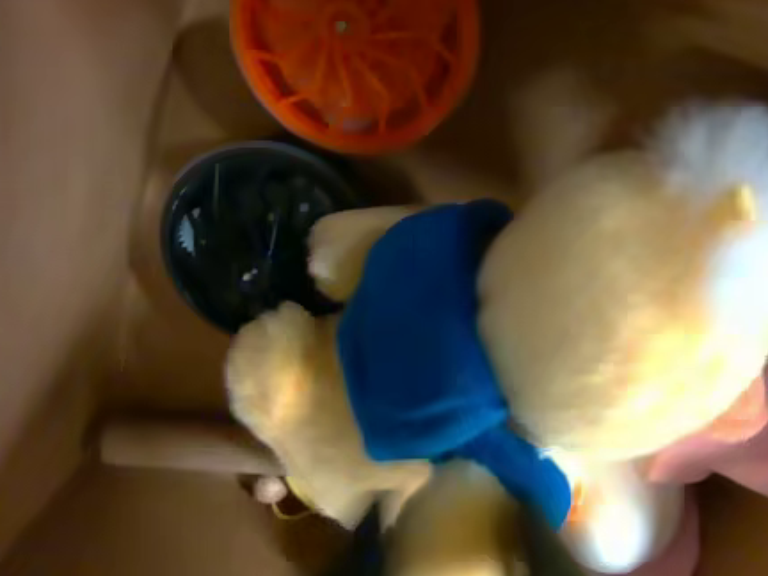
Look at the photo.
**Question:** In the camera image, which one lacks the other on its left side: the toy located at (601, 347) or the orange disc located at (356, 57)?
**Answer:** The orange disc.

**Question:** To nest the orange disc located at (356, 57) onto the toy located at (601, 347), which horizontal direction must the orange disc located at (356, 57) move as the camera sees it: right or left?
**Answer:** Right.

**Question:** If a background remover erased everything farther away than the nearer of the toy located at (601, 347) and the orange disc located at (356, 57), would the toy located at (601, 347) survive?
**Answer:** Yes.

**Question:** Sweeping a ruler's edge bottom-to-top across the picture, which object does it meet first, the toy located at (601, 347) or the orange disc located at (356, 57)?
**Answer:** The toy.

